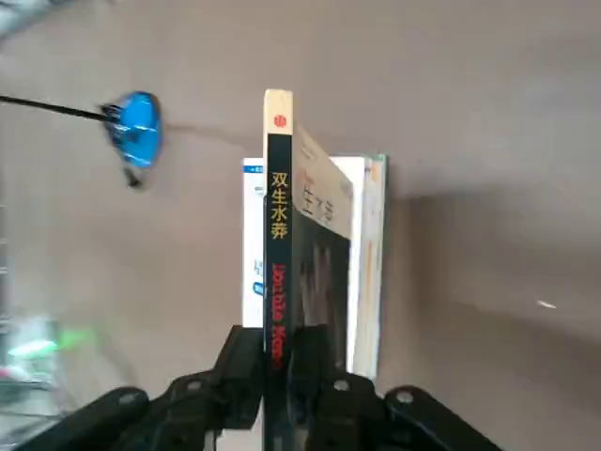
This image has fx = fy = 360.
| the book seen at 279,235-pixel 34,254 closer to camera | The book seen at 279,235. |
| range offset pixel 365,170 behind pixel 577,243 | 2.5 inches. |
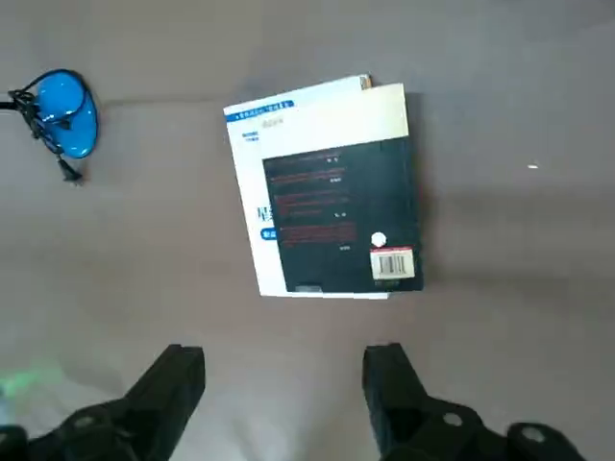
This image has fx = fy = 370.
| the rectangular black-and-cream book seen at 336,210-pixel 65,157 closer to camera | The rectangular black-and-cream book seen at 336,210. |
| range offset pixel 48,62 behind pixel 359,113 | 9.8 inches. |
